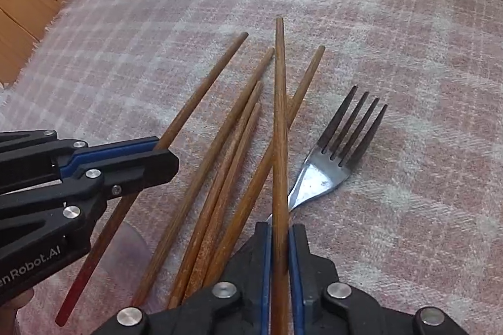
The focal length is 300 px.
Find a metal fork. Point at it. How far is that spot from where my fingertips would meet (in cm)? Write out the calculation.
Where the fingertips would meet: at (276, 235), depth: about 12.9 cm
Metal fork: at (325, 167), depth: about 15.1 cm
Ahead = object depth - fingertip depth = 15.1 - 12.9 = 2.2 cm
Right of the fingertips: about 2.5 cm
Down from the fingertips: about -2.8 cm
Distance = sqrt(ahead^2 + right^2 + down^2) = sqrt(2.2^2 + 2.5^2 + (-2.8)^2) = 4.4 cm
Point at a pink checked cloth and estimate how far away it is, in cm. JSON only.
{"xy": [468, 210], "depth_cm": 12.2}
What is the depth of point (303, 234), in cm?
11.2
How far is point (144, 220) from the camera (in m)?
0.174
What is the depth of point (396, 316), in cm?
7.1
